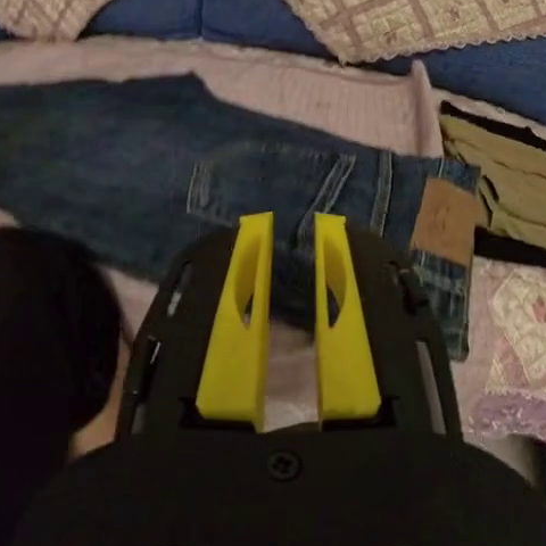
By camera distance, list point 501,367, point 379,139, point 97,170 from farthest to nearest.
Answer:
point 379,139, point 97,170, point 501,367

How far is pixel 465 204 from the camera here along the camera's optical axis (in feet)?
1.360

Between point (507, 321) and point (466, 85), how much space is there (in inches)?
29.75

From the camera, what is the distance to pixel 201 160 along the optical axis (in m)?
0.503

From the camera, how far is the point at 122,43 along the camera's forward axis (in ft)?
2.715

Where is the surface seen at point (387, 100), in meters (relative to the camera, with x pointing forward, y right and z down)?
(0.706, 0.291, -0.439)

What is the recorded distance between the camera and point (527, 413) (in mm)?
452

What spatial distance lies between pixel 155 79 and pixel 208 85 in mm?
134

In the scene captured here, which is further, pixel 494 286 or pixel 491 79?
pixel 491 79

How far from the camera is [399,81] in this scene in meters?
0.742

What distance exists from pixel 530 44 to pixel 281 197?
94.1 centimetres

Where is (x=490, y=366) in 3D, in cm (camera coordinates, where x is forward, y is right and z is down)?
(39.5, 31.2, 15.0)

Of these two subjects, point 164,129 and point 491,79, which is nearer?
point 164,129

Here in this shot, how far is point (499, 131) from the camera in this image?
649 millimetres

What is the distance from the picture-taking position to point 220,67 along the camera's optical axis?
749 mm

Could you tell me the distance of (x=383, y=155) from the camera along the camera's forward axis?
498 millimetres

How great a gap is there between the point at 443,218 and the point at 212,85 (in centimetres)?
61.7

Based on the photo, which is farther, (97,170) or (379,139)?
(379,139)

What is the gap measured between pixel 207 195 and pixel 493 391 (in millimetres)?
550

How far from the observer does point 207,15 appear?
2.679 feet

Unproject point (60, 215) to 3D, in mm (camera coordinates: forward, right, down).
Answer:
(439, -334, -77)

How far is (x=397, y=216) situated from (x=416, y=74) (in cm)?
51.6

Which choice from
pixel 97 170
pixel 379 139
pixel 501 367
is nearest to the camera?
pixel 501 367
